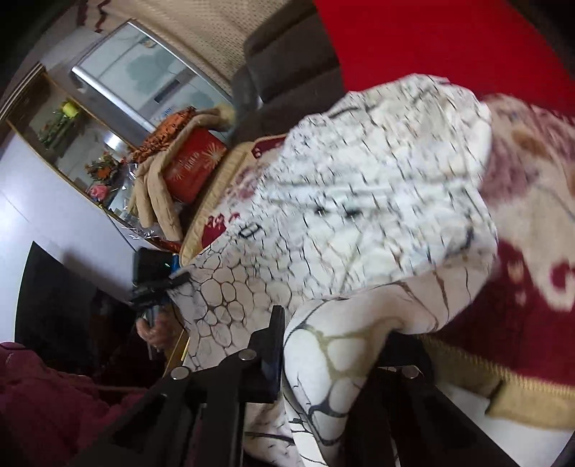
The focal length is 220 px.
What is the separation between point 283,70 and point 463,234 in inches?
27.80

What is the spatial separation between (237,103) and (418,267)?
1.064 metres

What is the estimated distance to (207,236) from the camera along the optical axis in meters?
0.635

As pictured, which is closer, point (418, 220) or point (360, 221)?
point (418, 220)

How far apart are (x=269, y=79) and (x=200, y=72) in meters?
0.667

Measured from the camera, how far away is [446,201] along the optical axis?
0.169m

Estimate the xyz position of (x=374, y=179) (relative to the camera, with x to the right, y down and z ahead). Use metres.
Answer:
(0.095, -0.083, 0.228)

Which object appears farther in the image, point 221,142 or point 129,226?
point 129,226

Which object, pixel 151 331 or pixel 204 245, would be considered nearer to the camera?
pixel 151 331

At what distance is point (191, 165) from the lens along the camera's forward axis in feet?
2.351

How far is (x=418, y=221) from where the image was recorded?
0.184 m

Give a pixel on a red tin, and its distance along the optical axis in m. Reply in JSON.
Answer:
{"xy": [194, 169], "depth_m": 0.730}

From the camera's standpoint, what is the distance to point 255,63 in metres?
0.576

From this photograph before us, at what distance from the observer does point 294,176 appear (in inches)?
13.38

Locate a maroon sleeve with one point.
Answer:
(47, 406)

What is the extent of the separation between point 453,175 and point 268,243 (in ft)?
0.873

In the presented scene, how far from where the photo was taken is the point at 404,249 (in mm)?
183

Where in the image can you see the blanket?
[532, 287]

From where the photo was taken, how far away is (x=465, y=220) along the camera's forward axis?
0.492 ft

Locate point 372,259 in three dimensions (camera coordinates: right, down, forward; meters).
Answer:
(0.078, 0.007, 0.204)
